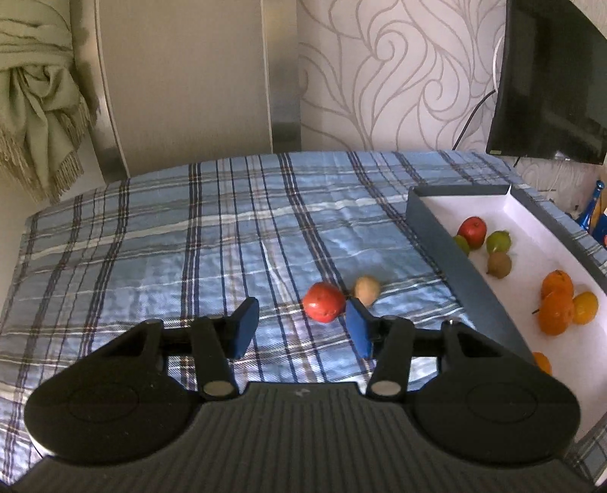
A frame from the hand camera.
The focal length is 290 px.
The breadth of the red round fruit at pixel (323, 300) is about 0.030 m.
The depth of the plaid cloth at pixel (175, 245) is 0.288 m.
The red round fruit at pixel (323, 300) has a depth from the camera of 0.202 m.
